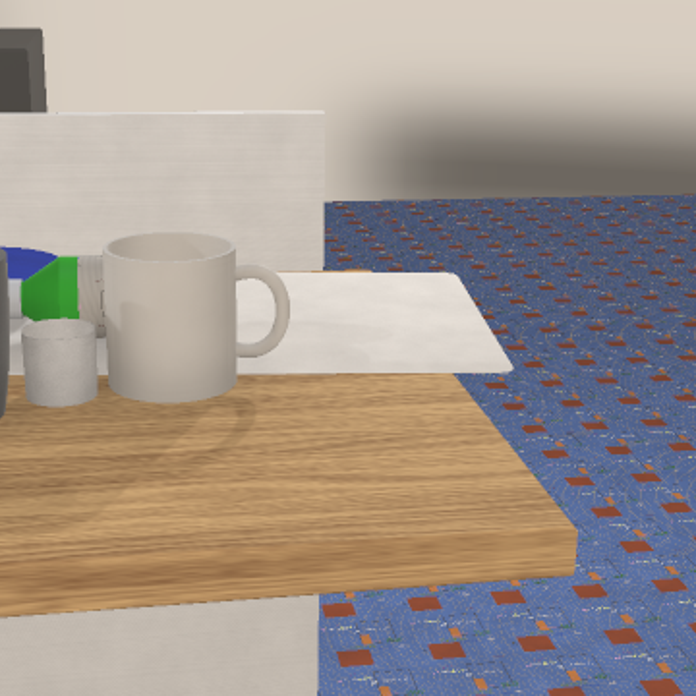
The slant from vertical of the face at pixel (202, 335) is 0°.
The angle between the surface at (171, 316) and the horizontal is 90°.
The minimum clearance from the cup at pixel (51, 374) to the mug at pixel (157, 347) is 0.9 centimetres.
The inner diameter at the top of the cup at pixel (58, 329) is 4.6 centimetres.
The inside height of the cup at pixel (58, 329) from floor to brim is 4.2 centimetres.
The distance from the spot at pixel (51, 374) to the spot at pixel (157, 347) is 7.1 centimetres.
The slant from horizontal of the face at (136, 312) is 90°.
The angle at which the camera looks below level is 18°.
